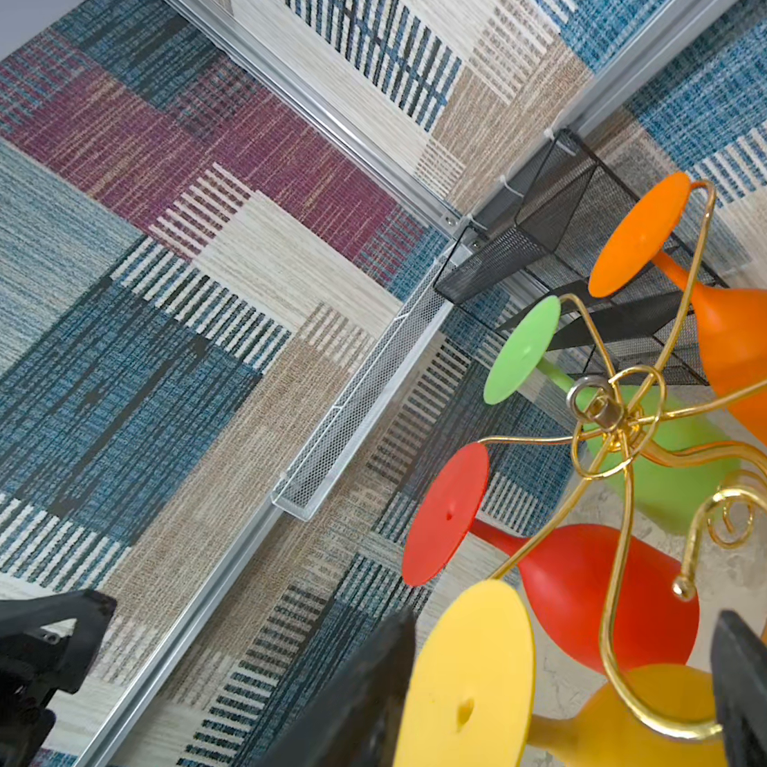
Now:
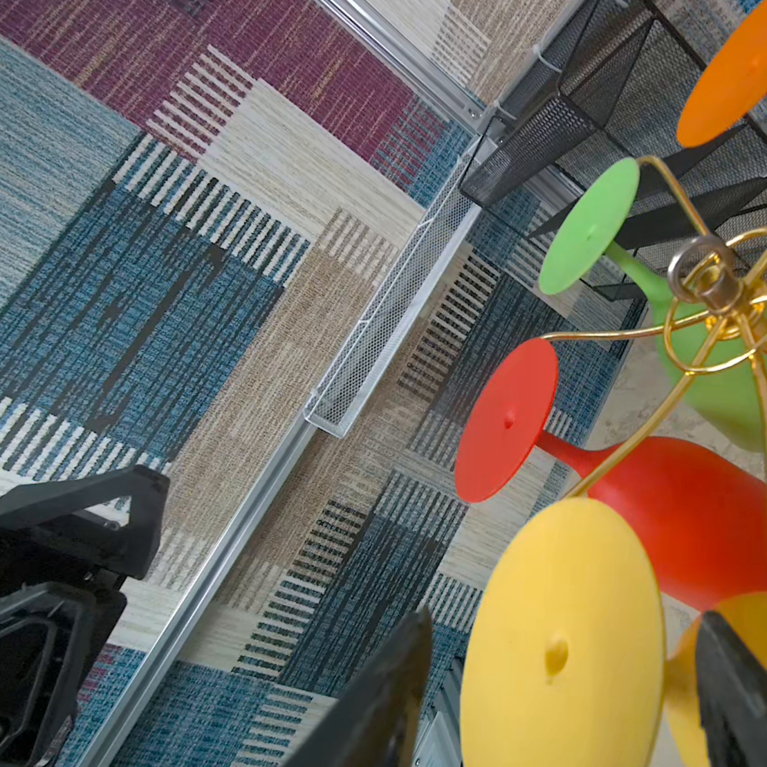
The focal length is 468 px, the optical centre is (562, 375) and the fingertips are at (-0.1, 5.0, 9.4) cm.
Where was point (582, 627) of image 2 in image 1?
[486, 686]
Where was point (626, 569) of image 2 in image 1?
[517, 639]
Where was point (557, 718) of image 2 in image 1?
[460, 760]
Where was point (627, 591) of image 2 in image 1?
[516, 657]
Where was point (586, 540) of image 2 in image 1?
[491, 616]
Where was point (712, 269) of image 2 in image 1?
[600, 398]
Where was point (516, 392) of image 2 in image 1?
[457, 488]
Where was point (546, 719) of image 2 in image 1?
[452, 761]
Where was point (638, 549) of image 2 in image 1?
[533, 623]
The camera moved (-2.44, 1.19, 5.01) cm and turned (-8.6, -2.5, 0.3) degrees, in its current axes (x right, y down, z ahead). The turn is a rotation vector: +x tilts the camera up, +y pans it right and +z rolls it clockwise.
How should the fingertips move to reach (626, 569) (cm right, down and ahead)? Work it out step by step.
Match in image 1: (517, 639)
Lens distortion: small
With the camera's turn undone = (517, 639) rotated by (8.6, 2.5, -0.3) degrees = (541, 553)
Parallax in x = 541 - 626 = -85 px
Pixels from centre = 541 - 562 = -21 px
Depth = (focal length * move right - pixels from centre * move ahead) / parallax = (468 * (-2.44) - (-21) * 5.01) / (-85) = (-1141.92 - (-105.21)) / (-85) = -1036.71 / (-85) = 12.2 cm
Right of the camera ≈ 1.7 cm
Down from the camera ≈ 4.8 cm
From the fingertips = (right, down, depth) - fingertips = (1.7, 4.8, 12.2) - (-0.1, 5.0, 9.4) = (1.8, -0.2, 2.8) cm
Would the fingertips close on that exact spot? no
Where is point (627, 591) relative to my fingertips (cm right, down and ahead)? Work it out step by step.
Match in image 1: (516, 657)
Lens distortion: small
With the camera's turn undone = (516, 657) rotated by (8.6, 2.5, -0.3) degrees = (540, 568)
Parallax in x = 540 - 627 = -87 px
Pixels from centre = 540 - 562 = -22 px
Depth = (focal length * move right - pixels from centre * move ahead) / parallax = (468 * (-2.44) - (-22) * 5.01) / (-87) = (-1141.92 - (-110.22)) / (-87) = -1031.7 / (-87) = 11.9 cm
Right of the camera ≈ 1.6 cm
Down from the camera ≈ 5.1 cm
From the fingertips = (right, down, depth) - fingertips = (1.6, 5.1, 11.9) - (-0.1, 5.0, 9.4) = (1.7, 0.1, 2.5) cm
Would the fingertips close on that exact spot? no
